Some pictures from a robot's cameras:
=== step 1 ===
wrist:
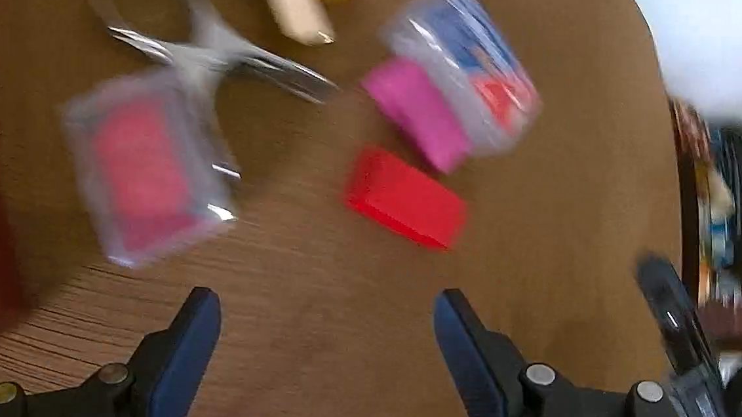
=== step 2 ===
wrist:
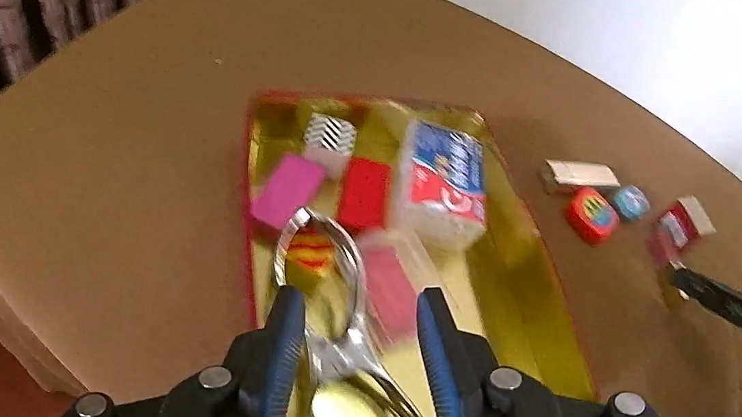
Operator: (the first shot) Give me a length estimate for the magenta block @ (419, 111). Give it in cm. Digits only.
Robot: 6.6
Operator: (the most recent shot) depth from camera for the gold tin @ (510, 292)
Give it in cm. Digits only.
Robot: 25.8
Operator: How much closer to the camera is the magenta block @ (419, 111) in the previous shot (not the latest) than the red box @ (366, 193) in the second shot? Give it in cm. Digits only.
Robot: 7.6
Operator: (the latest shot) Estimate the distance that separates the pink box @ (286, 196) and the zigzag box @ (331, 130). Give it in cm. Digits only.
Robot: 5.8
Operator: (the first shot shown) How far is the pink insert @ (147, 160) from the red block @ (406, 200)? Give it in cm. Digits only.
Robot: 11.4
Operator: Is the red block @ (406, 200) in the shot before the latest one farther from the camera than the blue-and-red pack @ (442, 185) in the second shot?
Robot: nope
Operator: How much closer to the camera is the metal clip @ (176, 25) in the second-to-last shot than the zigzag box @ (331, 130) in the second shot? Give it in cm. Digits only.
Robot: 12.6
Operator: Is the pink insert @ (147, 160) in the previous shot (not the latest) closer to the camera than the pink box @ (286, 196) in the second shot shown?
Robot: yep
